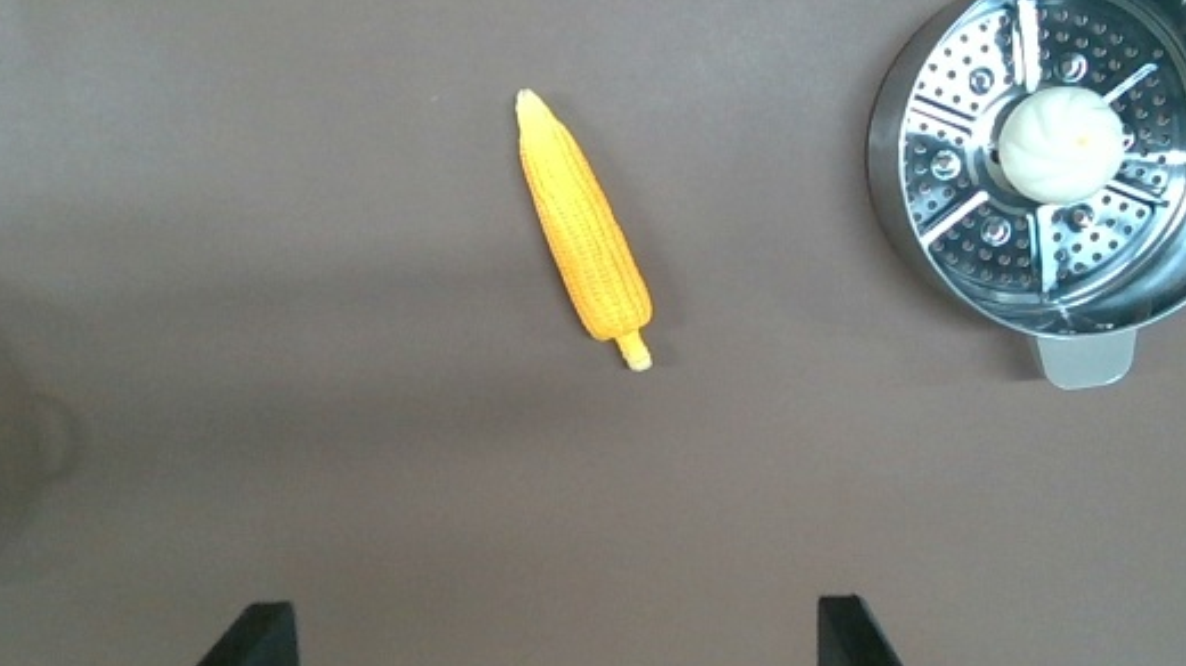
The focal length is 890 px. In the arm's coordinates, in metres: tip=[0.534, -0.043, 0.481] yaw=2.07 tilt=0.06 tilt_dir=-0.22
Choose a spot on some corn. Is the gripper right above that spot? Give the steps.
Corn: pixel (600, 277)
Where the gripper would land: (623, 273)
Offset right in the picture ≈ -0.016 m
Offset up in the picture ≈ -0.002 m
Picture right, in the arm's axes = (cos(yaw), sin(yaw)) = (cos(2.07), sin(2.07)) = (-0.479, 0.878)
Picture up, in the arm's axes = (-sin(yaw), cos(yaw)) = (-0.878, -0.479)
Move = offset right * picture right + offset up * picture up = -0.016 * (-0.479, 0.878) + (-0.002) * (-0.878, -0.479) = (0.009, -0.013) m
Goal = tip + move = (0.534, -0.043) + (0.009, -0.013) = (0.543, -0.056) m
Length of the move = sqrt(0.009^2 + (-0.013)^2) = 0.016 m
Lined up (within 0.02 m)? 0.016 < 0.02, so yes
